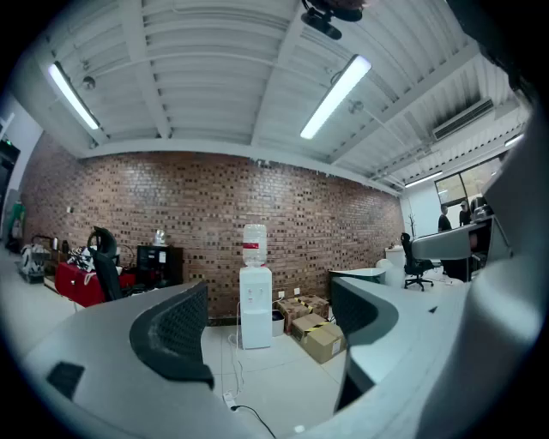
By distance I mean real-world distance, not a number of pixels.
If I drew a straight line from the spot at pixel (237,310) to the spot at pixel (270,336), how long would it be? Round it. ~0.6 m
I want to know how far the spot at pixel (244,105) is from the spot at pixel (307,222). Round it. ~2.0 m
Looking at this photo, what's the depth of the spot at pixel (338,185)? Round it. ~2.5 m
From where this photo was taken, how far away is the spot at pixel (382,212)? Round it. ~3.0 m
